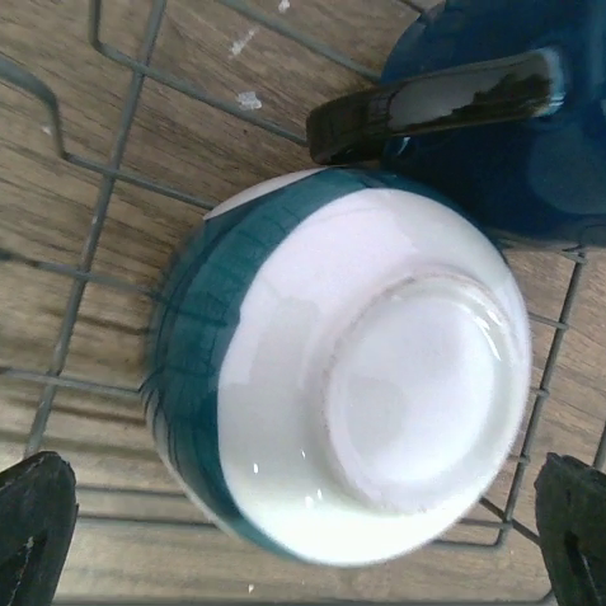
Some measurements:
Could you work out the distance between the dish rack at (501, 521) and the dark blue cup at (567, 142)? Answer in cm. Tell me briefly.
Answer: From the dish rack at (501, 521) to the dark blue cup at (567, 142) it is 20.7 centimeters.
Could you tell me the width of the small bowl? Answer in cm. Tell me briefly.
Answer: The span of the small bowl from edge to edge is 9.5 centimeters.
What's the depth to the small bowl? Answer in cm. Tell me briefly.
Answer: The camera is separated from the small bowl by 10.0 centimeters.
